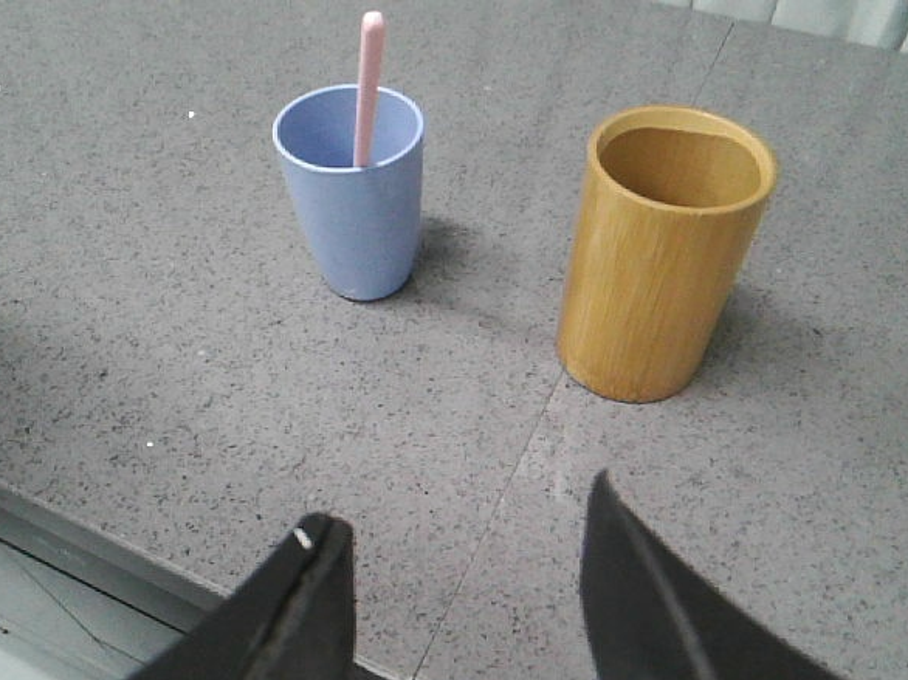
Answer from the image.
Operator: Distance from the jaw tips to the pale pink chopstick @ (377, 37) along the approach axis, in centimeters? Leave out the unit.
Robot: 20.5
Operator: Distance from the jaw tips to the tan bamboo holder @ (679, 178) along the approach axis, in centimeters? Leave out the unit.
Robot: 29.4
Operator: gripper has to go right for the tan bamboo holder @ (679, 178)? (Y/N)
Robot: Y.
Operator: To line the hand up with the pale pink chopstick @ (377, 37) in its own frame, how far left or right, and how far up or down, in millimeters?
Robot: left 31 and up 81
